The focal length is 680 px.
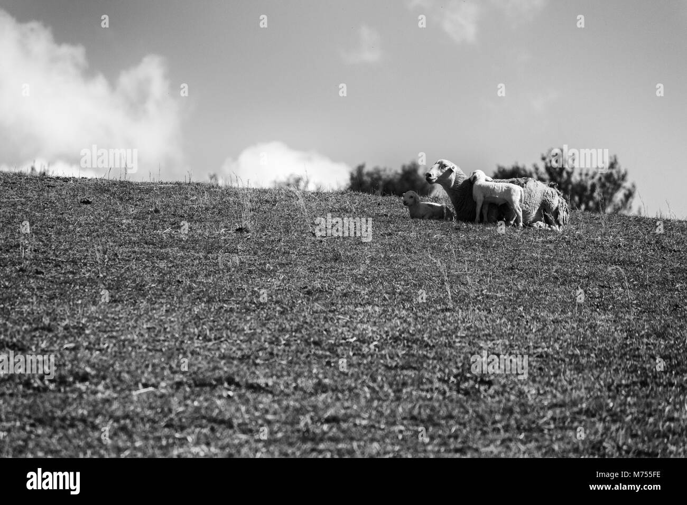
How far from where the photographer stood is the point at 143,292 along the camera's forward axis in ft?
44.0

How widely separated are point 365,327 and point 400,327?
0.62 meters

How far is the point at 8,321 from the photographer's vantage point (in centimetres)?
1131

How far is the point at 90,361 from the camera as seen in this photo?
9.69m

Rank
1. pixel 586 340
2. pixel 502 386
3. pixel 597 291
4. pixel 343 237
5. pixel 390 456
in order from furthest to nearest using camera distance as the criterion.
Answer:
pixel 343 237
pixel 597 291
pixel 586 340
pixel 502 386
pixel 390 456

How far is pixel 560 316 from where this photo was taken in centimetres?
1298

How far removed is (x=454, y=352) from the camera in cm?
1060

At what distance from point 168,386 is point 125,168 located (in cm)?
1875

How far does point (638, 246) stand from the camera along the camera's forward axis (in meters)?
20.4

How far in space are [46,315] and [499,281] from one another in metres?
9.47

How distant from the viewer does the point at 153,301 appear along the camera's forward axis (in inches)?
505

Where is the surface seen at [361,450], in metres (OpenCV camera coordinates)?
(0.20, 2.22, 7.57)

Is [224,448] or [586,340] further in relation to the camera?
[586,340]

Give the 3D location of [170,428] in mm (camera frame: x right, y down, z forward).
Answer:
(-2025, 2069, 7930)

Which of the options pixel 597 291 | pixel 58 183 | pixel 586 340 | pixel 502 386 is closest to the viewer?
pixel 502 386

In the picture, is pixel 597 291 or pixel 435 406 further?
pixel 597 291

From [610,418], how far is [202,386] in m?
5.31

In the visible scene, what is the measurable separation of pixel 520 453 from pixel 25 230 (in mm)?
15241

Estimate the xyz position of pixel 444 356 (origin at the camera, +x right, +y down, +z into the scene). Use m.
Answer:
(1.57, 1.61, 10.46)

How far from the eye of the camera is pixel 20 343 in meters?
10.3

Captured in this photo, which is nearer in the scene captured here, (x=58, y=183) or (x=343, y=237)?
(x=343, y=237)

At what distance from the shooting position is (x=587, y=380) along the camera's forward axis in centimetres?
975

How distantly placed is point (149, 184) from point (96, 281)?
11.8m
